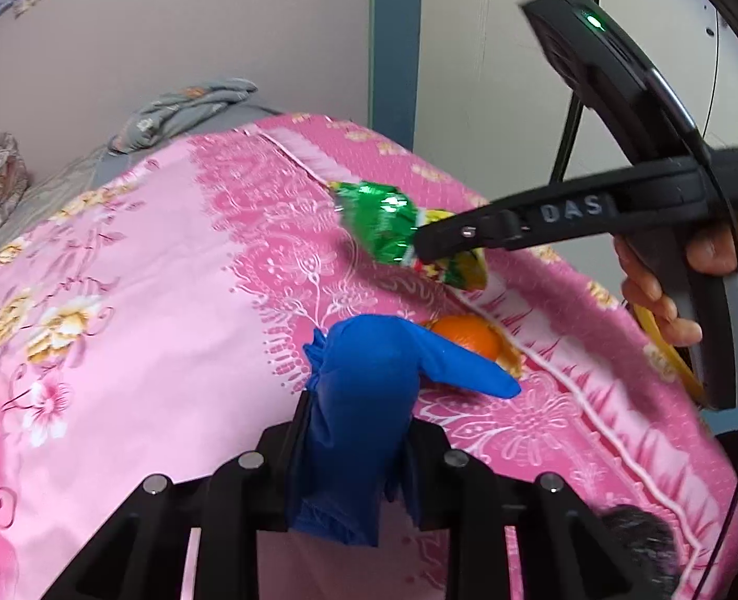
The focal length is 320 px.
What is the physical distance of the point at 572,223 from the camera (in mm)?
90

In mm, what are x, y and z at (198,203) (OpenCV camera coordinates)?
(-194, -115, 321)

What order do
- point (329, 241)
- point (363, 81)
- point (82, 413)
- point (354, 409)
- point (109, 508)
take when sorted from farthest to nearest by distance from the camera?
point (363, 81) > point (329, 241) > point (82, 413) > point (109, 508) > point (354, 409)

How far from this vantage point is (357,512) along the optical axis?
0.086 m

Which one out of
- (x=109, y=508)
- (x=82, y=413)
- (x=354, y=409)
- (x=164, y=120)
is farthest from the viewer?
(x=164, y=120)

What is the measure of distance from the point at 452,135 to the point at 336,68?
28.22 inches

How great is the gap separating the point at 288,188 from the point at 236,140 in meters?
0.259

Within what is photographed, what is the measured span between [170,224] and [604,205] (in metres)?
0.363

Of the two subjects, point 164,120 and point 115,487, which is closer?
point 115,487

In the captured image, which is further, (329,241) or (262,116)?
(262,116)

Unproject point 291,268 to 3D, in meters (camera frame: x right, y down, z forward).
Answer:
(-0.059, -0.024, 0.239)

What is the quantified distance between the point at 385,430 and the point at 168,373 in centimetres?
15.8

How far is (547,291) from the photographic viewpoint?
238 millimetres

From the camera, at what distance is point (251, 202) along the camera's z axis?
12.42 inches

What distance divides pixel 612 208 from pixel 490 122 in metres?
1.142

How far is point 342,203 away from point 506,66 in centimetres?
105.6

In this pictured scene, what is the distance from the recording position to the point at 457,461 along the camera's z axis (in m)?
0.071

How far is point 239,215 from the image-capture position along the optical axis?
29.6 cm

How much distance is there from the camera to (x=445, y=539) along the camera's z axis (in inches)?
4.35

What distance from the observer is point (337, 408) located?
0.271 ft

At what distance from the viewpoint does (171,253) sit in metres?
0.255

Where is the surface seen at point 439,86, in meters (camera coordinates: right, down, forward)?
(0.299, -0.878, 1.084)

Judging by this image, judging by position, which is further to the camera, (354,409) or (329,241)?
(329,241)
